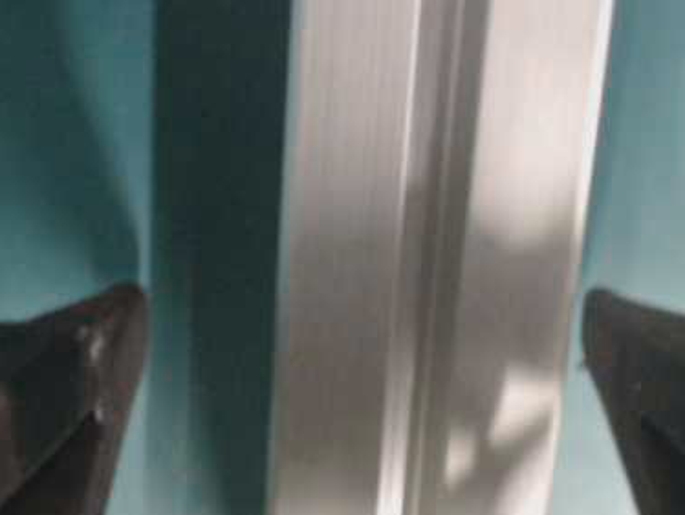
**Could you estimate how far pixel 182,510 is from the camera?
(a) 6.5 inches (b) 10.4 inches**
a

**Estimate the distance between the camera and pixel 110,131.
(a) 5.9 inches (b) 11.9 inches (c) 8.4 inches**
a

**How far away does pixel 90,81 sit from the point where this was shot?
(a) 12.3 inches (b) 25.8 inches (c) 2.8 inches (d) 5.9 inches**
d

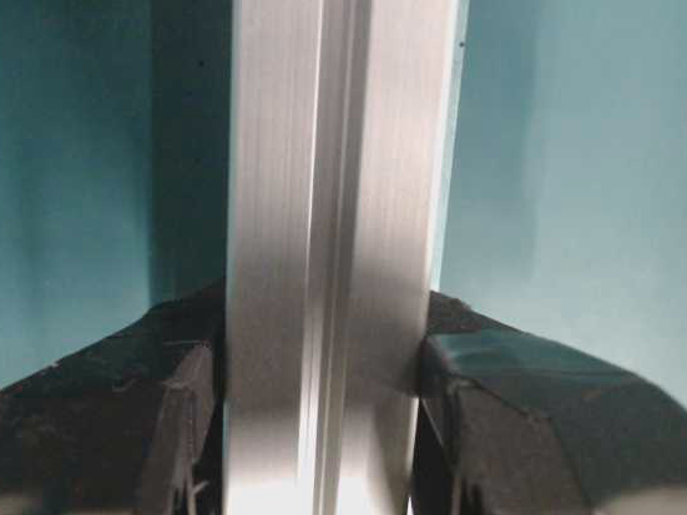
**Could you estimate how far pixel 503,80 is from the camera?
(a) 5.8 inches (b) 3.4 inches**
a

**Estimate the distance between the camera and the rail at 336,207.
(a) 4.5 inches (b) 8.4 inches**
a

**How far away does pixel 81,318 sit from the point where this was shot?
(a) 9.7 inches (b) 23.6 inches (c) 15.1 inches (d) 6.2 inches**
d

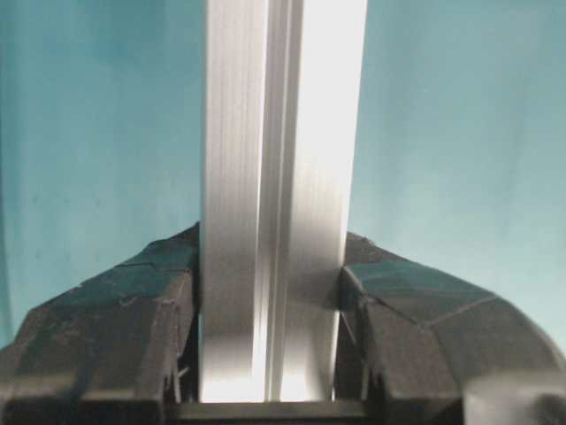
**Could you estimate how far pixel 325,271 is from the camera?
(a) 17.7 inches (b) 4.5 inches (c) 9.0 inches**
b

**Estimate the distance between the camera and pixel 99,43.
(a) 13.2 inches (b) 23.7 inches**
a

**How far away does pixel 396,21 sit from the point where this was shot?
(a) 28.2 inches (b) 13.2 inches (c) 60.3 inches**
b

